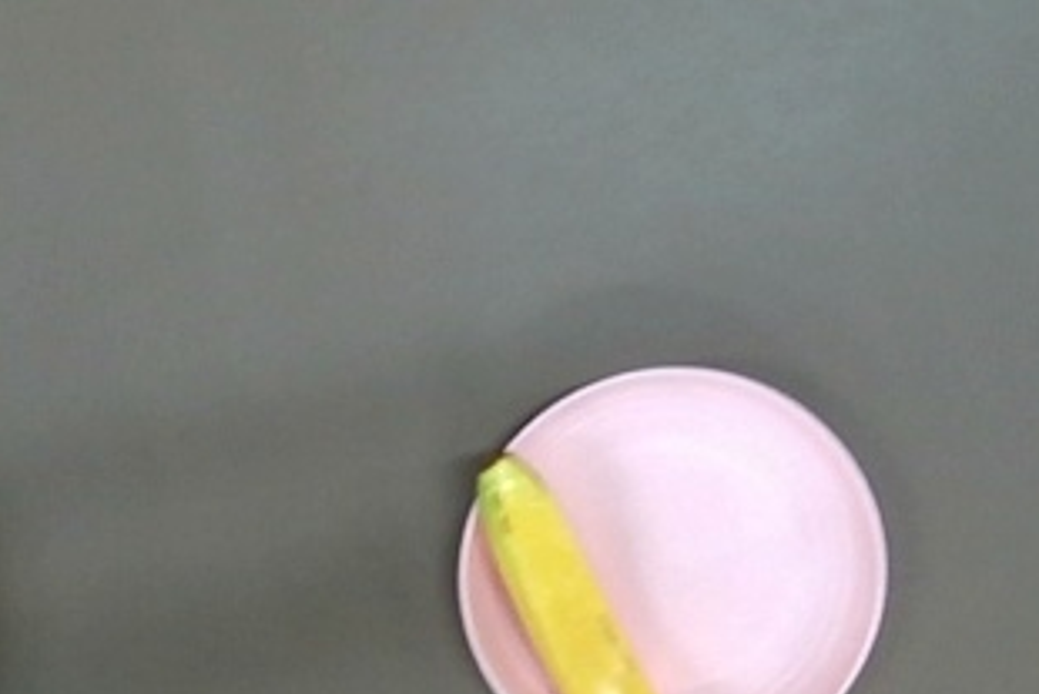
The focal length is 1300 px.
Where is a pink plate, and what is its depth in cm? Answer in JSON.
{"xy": [722, 507], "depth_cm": 61.5}
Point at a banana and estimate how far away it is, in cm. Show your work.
Location: (558, 598)
Edges: (559, 686), (628, 646)
Apparent span = √((628 - 559)² + (686 - 646)²) = 80 px
True span ≈ 3.6 cm
Depth = focal length × true span / apparent span = 1300 × 3.6 / 80 = 58.5 cm
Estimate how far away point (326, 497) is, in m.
0.627
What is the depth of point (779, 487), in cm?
61.2
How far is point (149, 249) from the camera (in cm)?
61.5
